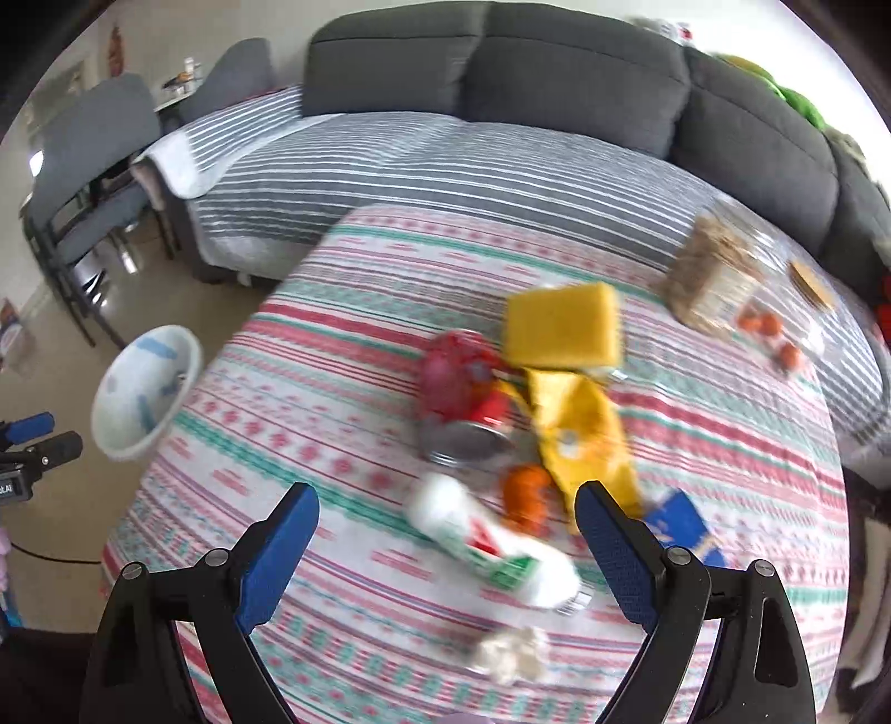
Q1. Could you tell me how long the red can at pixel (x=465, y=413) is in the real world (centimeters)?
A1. 9.0

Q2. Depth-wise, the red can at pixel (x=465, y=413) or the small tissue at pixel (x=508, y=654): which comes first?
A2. small tissue

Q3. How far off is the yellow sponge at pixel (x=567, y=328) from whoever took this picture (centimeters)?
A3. 23.3

